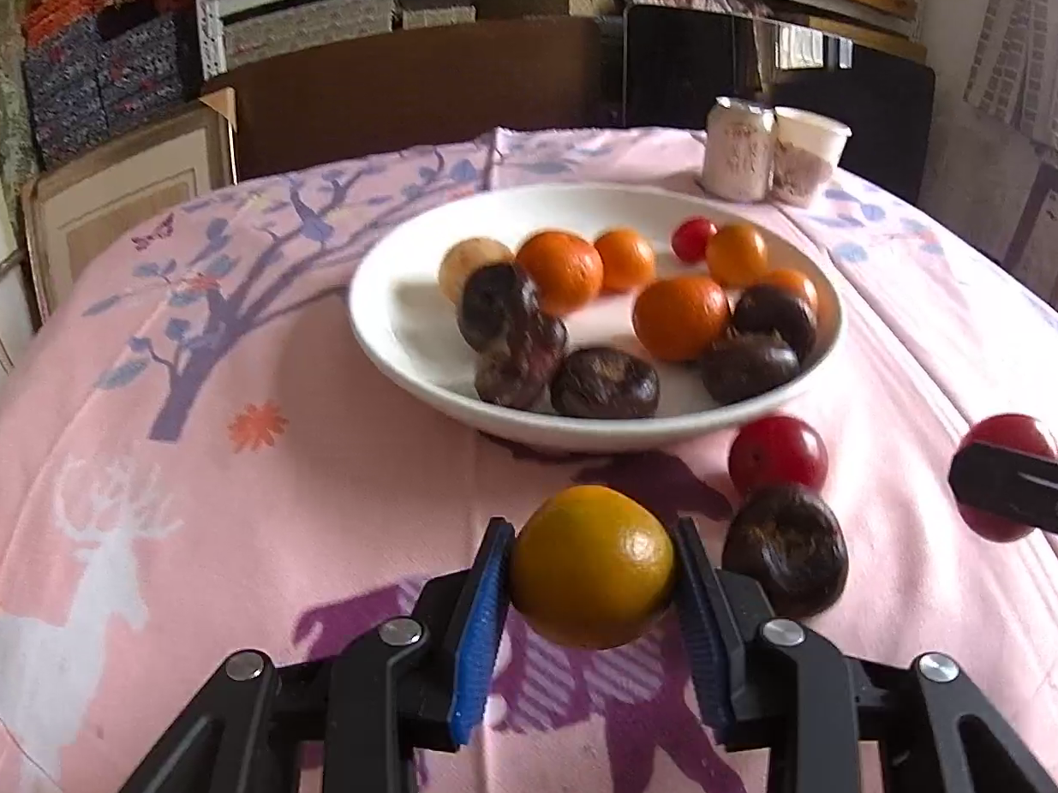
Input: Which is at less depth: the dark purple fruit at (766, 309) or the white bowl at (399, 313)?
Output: Going with the dark purple fruit.
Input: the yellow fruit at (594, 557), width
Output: 3.3 cm
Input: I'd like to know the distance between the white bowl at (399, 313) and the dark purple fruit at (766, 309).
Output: Looks like 18.1 cm.
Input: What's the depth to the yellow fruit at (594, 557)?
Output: I'd say 10.0 cm.
